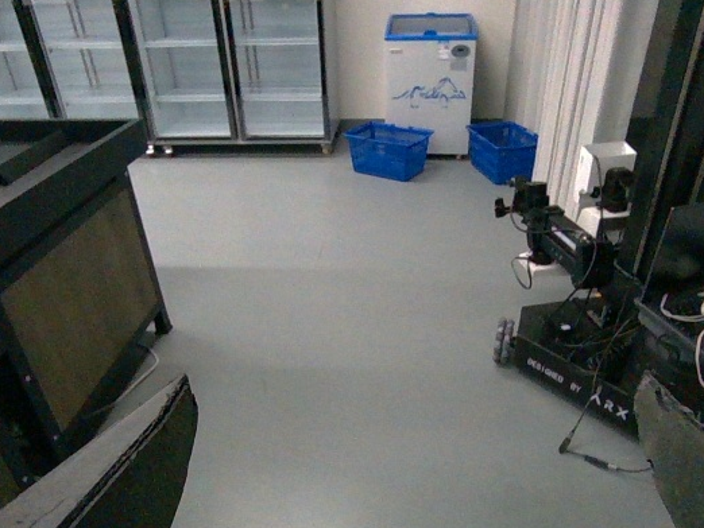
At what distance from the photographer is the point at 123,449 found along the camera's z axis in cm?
7.9

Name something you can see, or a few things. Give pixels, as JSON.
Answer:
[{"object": "white chest freezer", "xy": [429, 77]}]

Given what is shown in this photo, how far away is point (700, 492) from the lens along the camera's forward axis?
82 millimetres

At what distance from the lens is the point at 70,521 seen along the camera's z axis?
0.219 ft

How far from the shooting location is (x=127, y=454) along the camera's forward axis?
7.8 centimetres

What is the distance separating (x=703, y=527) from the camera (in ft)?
0.267

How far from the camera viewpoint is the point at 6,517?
0.067 m
